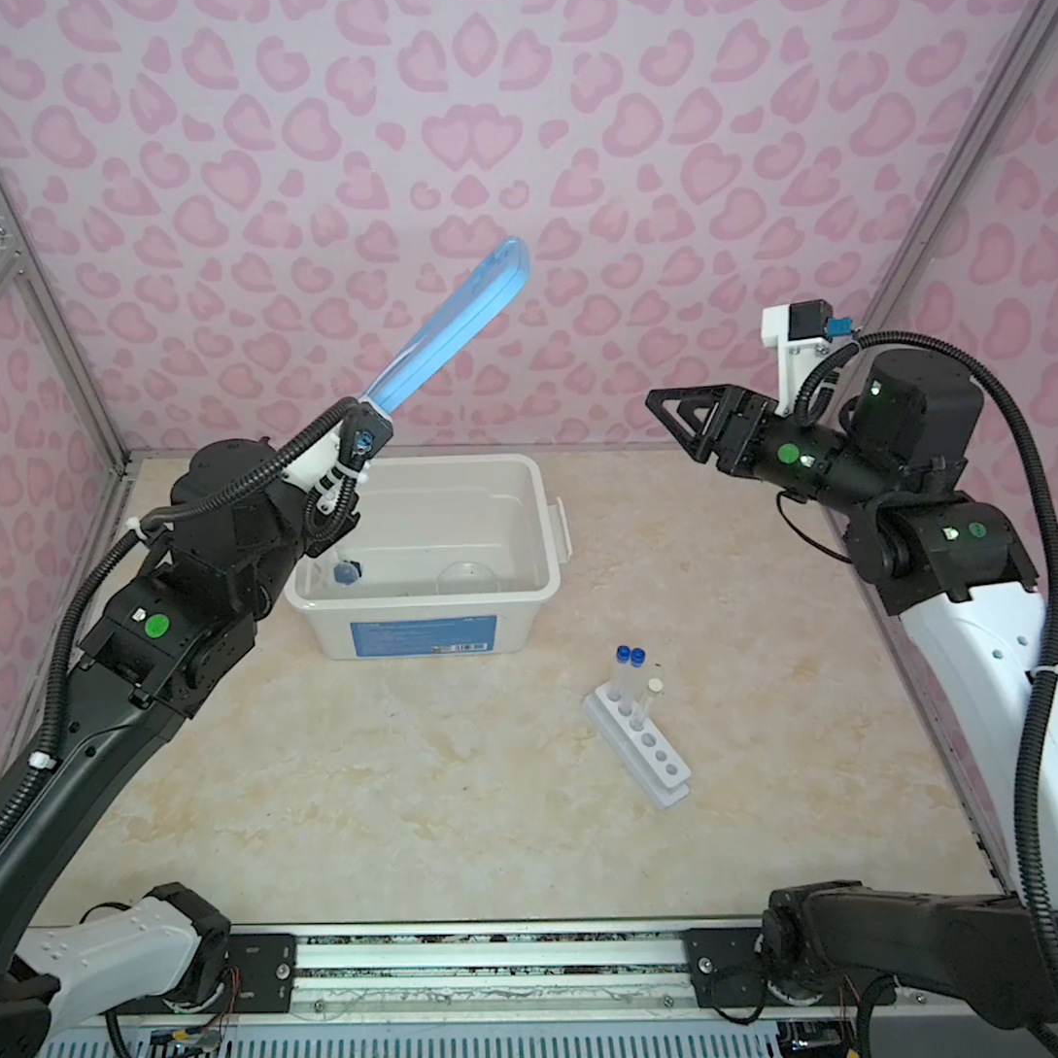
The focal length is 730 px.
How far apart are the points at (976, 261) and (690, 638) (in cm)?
58.9
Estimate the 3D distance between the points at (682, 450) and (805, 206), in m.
0.568
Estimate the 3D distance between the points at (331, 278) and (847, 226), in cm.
70.0
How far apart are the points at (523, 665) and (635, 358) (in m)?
0.512
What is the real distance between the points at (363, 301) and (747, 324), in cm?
57.0
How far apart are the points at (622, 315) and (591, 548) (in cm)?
35.0
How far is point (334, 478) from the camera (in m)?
0.529
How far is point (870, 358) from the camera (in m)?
1.097
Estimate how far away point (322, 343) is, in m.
1.108
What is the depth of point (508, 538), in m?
1.098
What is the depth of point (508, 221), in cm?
96.9
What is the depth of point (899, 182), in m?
0.924
